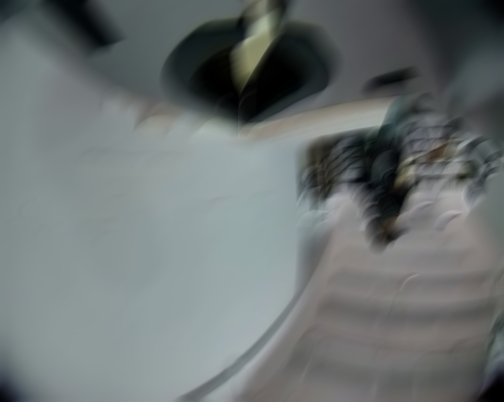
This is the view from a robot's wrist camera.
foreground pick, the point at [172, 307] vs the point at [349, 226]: The point at [172, 307].
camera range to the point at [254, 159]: 69 cm.
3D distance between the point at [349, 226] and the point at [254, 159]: 612 cm.
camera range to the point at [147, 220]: 32 cm.
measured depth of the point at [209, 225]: 48 cm.
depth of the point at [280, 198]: 92 cm.
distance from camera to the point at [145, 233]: 32 cm.
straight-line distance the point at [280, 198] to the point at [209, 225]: 57 cm.
